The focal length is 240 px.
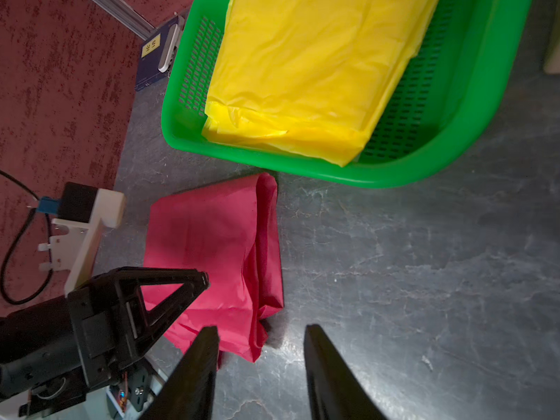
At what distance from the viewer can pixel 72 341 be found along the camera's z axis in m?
0.168

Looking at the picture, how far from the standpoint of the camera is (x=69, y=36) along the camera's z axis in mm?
539

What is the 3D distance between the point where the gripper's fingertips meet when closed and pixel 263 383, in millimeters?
254

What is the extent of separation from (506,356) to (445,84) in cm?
22.3

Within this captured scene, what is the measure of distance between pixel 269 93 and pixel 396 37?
0.122m

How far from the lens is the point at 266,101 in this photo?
25.9 cm

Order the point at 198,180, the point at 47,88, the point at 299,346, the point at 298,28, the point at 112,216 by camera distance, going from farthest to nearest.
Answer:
the point at 47,88 → the point at 198,180 → the point at 299,346 → the point at 298,28 → the point at 112,216

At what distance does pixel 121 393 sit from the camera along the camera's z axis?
40.7 centimetres

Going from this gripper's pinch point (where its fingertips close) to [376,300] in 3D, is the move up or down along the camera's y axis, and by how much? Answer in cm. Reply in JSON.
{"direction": "down", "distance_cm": 3.6}

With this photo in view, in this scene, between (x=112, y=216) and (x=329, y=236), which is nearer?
(x=112, y=216)

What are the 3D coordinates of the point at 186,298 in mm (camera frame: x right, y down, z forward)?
(-91, 80, 220)

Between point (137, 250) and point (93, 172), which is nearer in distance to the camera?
point (137, 250)

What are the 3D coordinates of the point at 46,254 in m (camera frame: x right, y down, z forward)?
(-0.608, 0.110, 0.556)

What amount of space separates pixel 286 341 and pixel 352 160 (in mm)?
218

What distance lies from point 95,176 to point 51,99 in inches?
7.68

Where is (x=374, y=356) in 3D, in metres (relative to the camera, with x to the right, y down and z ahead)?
(0.091, 0.134, 0.243)

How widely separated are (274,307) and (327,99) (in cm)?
22.9

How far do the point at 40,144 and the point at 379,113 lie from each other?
2.450 feet

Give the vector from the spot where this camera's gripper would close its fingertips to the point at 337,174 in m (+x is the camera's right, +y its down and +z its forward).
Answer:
(0.052, -0.075, 0.093)

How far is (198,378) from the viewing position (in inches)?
2.76

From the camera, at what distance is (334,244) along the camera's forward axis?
0.924ft

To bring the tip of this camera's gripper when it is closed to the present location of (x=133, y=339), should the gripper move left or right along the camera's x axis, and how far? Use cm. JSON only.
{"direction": "left", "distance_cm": 10.4}

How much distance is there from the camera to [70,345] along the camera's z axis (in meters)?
0.168

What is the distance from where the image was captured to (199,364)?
2.88 inches

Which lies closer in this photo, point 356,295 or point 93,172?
point 356,295

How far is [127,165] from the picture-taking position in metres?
0.594

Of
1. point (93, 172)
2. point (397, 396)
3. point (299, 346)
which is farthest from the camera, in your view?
point (93, 172)
